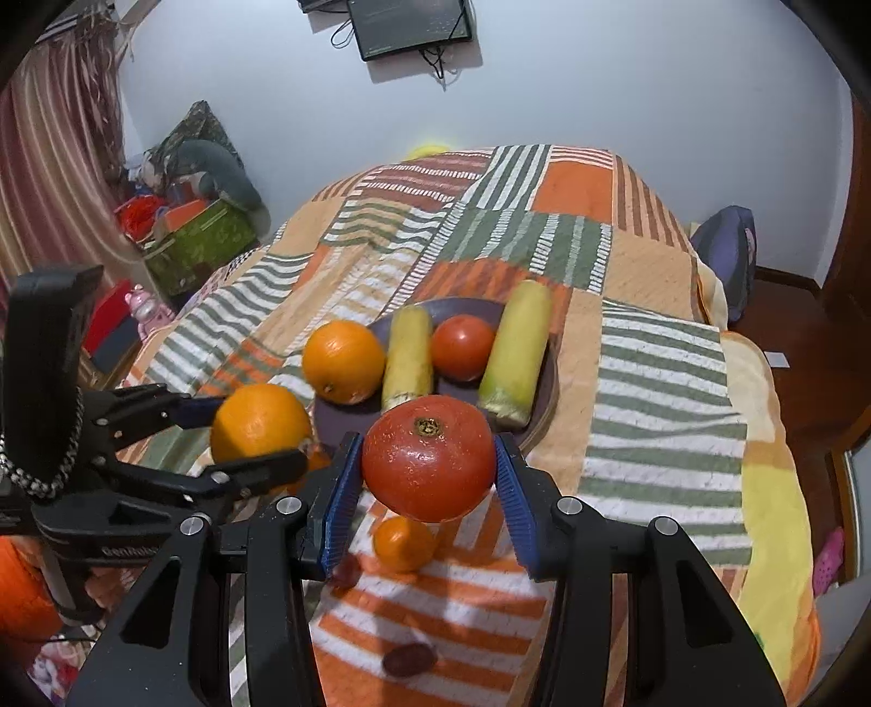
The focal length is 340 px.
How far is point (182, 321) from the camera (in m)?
0.378
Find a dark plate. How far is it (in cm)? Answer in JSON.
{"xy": [333, 421], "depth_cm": 25.6}
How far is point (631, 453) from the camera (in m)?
0.180
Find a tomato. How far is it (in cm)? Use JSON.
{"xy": [428, 462], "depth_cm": 9.6}
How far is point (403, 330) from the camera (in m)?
0.272
